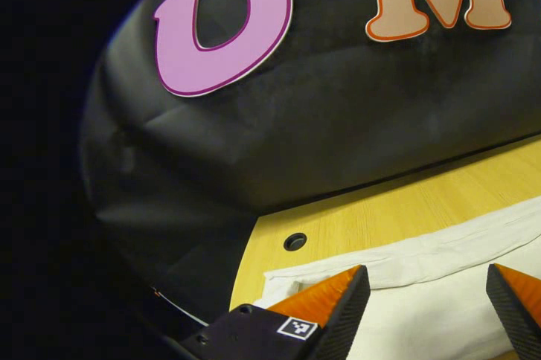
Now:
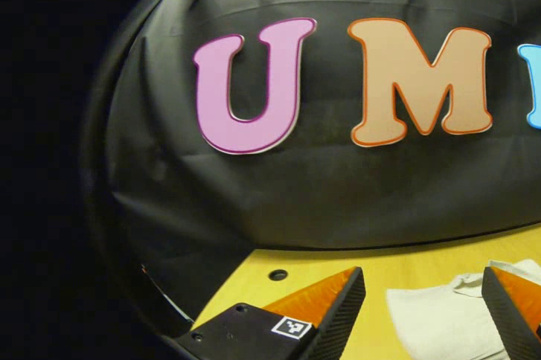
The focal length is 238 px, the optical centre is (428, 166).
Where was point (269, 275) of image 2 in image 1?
[285, 244]
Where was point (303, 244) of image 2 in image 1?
[318, 190]
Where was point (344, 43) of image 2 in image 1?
out of view
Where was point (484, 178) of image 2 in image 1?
[512, 80]
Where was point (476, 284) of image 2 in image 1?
[538, 195]
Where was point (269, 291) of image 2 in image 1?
[287, 266]
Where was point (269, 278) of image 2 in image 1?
[284, 249]
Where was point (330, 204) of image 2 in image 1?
[345, 128]
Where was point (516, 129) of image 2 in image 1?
[534, 29]
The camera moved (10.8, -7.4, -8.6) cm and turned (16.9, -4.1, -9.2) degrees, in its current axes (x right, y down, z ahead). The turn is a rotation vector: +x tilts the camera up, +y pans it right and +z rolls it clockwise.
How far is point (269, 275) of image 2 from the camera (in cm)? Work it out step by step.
In image 1: (285, 244)
Lens distortion: too large to triangulate
Depth: about 44.4 cm
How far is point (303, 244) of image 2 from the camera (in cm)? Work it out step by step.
In image 1: (318, 190)
Lens distortion: too large to triangulate
Depth: about 52.1 cm
